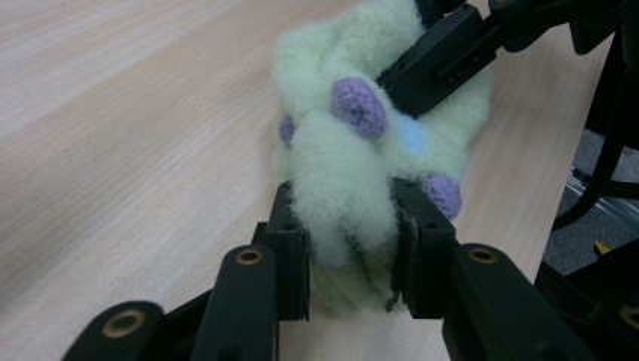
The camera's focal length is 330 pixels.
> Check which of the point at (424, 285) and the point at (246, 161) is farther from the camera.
the point at (246, 161)
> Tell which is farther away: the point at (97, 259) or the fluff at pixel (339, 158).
the point at (97, 259)
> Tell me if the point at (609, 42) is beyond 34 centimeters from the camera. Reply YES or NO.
NO
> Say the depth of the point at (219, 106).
approximately 13.9 centimeters
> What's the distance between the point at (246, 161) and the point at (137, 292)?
approximately 5.8 centimeters
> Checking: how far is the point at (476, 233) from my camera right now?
approximately 13.9 centimeters
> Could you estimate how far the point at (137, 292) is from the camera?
approximately 10.1 centimeters
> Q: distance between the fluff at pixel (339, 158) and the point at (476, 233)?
approximately 9.5 centimeters
